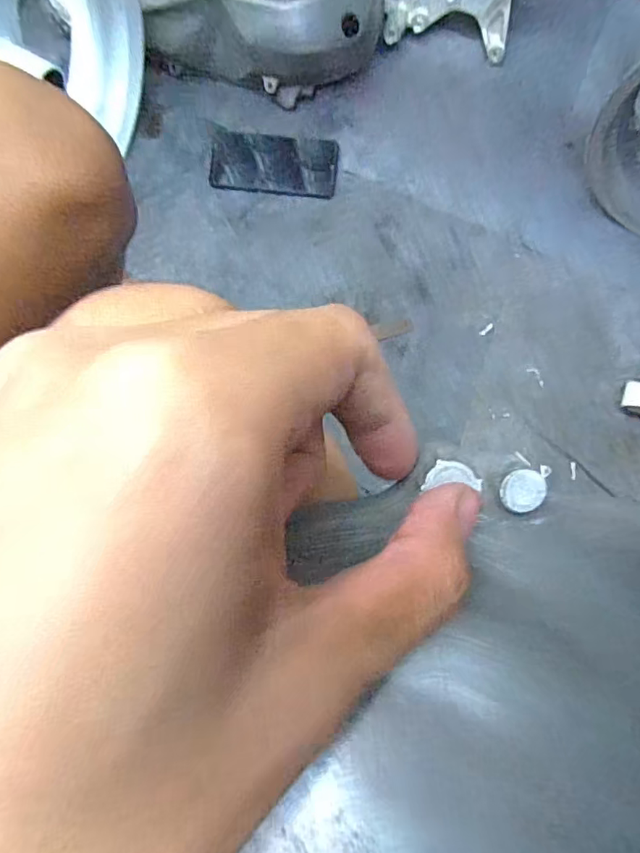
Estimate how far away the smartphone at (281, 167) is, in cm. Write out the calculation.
Edges: (210, 157), (338, 171)
Actual size across the view ≈ 17.1 cm
Size in the image = √((338 - 210)² + (171 - 157)²) = 129 px
Focal length ≈ 490 px
Distance from the camera = focal length × actual size / size in the image = 490 × 17.1 / 129 = 65.0 cm
